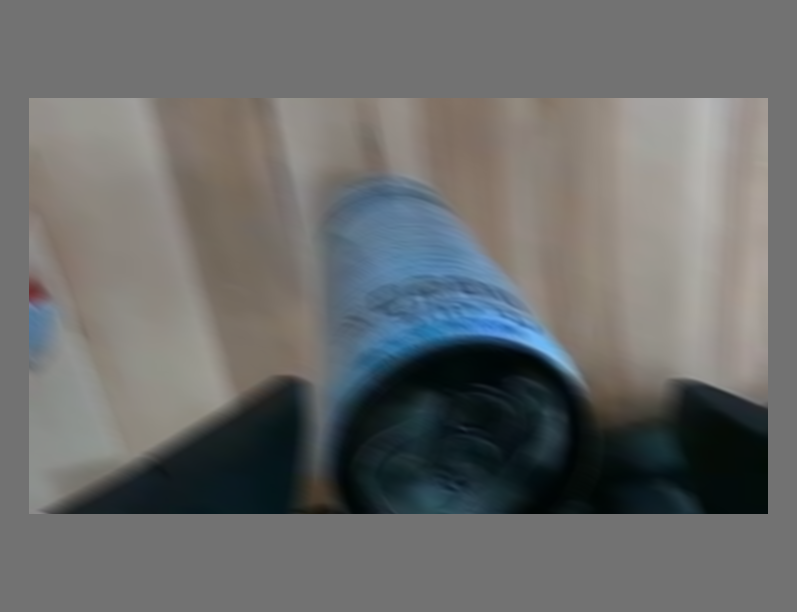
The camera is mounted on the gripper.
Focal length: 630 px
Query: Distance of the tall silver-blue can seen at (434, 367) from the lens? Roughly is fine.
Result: 119 mm
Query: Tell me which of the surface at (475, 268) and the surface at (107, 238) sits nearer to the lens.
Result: the surface at (475, 268)
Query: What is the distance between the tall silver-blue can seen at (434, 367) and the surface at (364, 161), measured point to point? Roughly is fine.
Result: 154 mm
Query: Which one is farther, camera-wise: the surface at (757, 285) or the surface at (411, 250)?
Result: the surface at (757, 285)
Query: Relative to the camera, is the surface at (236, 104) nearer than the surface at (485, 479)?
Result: no
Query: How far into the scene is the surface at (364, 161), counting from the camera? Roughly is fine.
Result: 256 mm
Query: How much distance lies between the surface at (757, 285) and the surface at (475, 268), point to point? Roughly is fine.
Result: 211 mm
